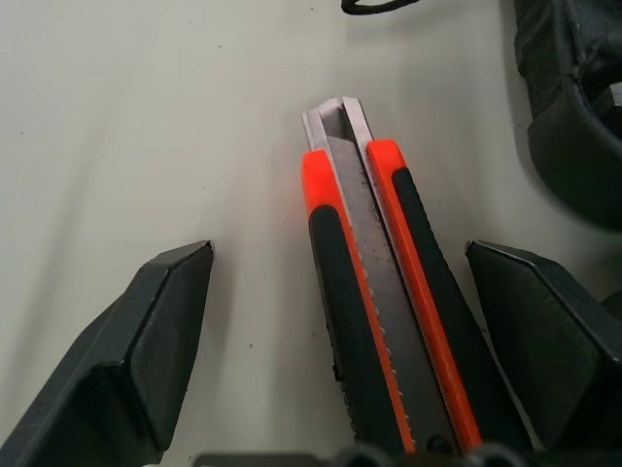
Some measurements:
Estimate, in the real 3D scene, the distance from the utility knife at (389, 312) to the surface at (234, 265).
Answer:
A string stretched from the utility knife at (389, 312) to the surface at (234, 265) would measure 4.5 centimetres.
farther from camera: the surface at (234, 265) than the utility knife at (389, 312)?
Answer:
yes
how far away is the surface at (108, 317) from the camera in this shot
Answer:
Along the camera's viewing axis, the surface at (108, 317) is 6.6 centimetres out.
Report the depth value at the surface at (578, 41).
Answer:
The camera sees the surface at (578, 41) at a depth of 9.5 centimetres.
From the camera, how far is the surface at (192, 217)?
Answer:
The range from the camera to the surface at (192, 217) is 11.1 centimetres.
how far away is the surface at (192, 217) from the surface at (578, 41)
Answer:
Straight-line distance, the surface at (578, 41) to the surface at (192, 217): 11.1 centimetres.
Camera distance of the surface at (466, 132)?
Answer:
The surface at (466, 132) has a depth from the camera of 11.8 centimetres.
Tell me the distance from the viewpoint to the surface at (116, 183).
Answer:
The distance between the camera and the surface at (116, 183) comes out to 11.6 centimetres.
